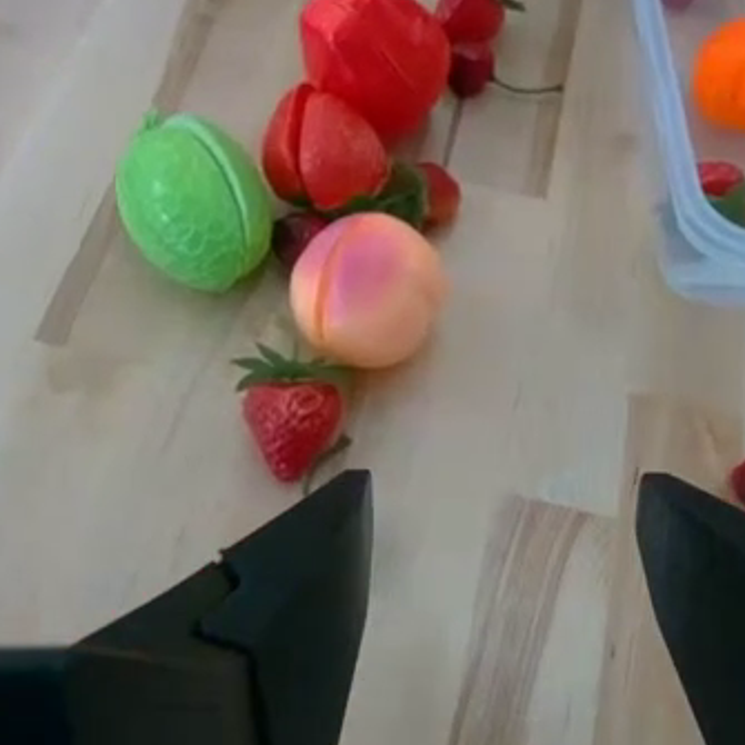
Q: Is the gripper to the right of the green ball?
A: Yes
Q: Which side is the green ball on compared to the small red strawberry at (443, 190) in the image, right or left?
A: Left
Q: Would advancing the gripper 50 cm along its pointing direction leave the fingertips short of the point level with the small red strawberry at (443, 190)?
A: No
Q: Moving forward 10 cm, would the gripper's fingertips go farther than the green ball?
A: No
